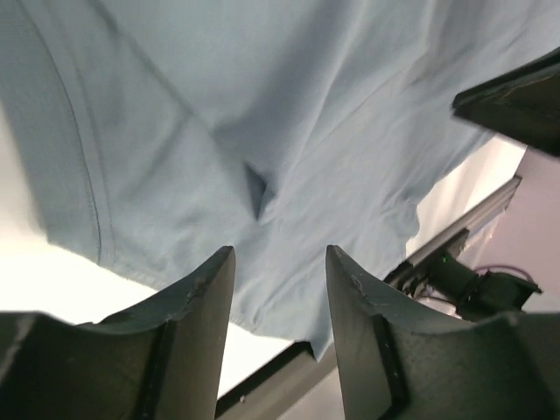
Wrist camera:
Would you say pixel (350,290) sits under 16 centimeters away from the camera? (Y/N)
Y

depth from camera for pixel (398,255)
43.7 centimeters

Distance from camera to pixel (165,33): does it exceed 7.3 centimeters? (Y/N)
Y

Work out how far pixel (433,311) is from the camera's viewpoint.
7.8 centimeters

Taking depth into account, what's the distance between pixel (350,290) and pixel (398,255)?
37.0 centimeters

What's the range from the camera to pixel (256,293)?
26.9 centimeters

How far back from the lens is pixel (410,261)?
49.2 centimeters

